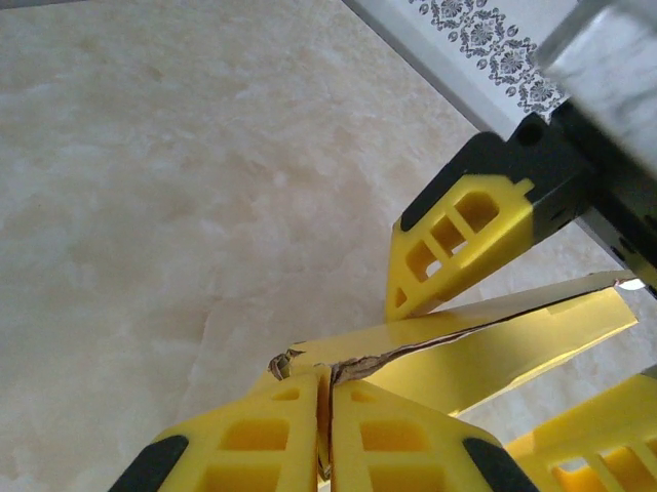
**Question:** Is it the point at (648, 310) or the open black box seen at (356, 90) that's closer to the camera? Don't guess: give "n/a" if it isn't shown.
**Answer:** n/a

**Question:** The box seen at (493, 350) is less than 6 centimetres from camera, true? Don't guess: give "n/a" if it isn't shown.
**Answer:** No

